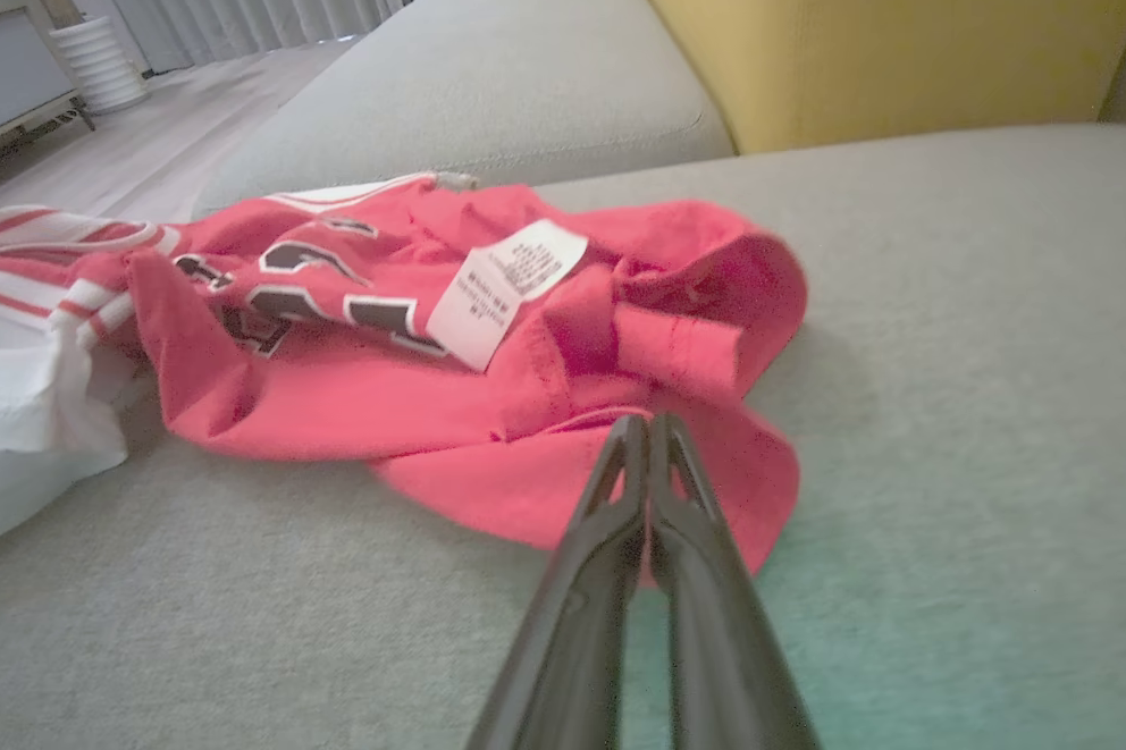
Input: Planning a pinch grasp: is the white care label at pixel (512, 269) narrower than the 6 centimeters finger gap?
Output: yes
Input: How long do you think the white care label at pixel (512, 269) is?
Output: 5.5 centimeters
Input: Where along the depth axis is the white care label at pixel (512, 269), counting from the camera?
Output: 18.0 centimeters
